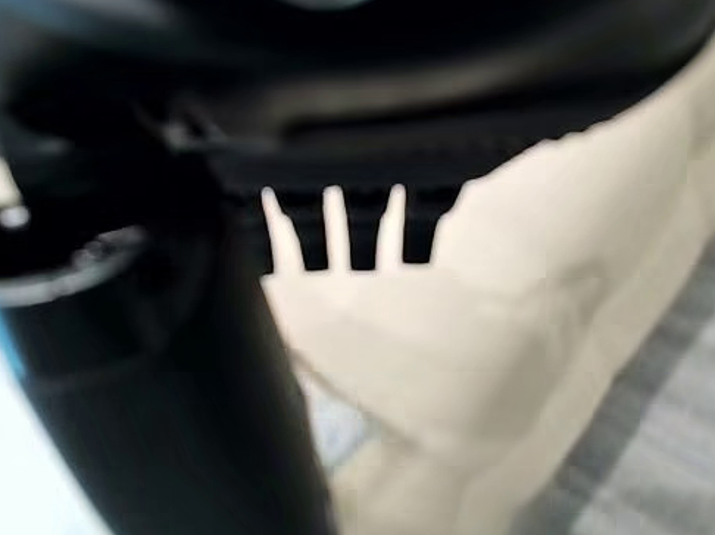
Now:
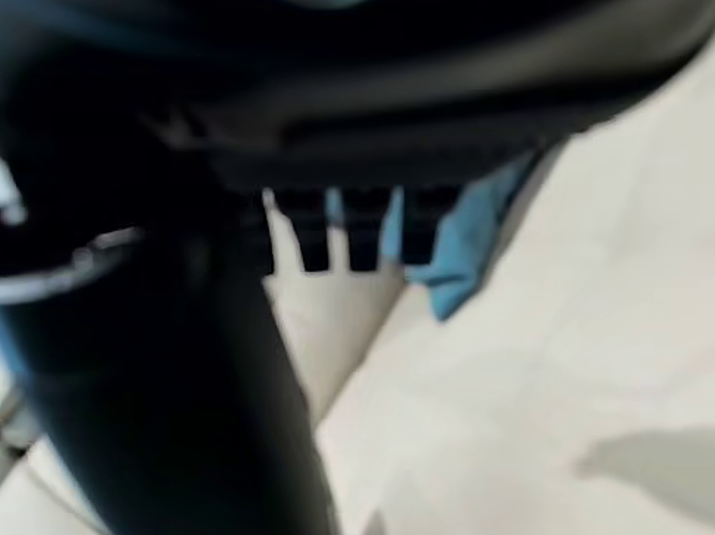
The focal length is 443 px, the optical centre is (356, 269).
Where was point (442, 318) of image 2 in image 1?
hidden
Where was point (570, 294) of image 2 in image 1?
hidden
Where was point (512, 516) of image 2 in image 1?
hidden
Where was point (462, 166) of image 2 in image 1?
on the gripper
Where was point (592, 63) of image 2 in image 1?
on the gripper
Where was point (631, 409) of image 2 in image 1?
hidden
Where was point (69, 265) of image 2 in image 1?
on the gripper
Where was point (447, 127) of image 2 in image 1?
on the gripper
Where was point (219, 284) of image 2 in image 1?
on the gripper
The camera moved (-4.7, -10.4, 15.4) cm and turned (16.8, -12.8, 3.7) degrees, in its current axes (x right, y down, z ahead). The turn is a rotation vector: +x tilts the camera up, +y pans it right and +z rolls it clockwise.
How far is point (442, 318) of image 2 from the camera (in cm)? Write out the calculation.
Match in image 1: hidden, so can't triangulate
Estimated depth ≈ 45.5 cm
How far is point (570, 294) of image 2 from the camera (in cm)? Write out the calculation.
Match in image 1: hidden, so can't triangulate
Estimated depth ≈ 34.4 cm
